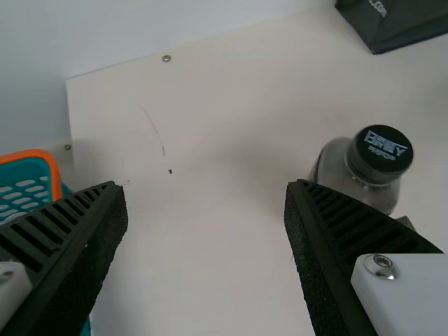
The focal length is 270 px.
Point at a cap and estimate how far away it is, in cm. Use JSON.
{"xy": [380, 153], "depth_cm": 18.2}
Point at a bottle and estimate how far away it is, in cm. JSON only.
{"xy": [362, 167], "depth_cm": 18.3}
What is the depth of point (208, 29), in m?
0.46
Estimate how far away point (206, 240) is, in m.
0.33
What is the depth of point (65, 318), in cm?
7.0
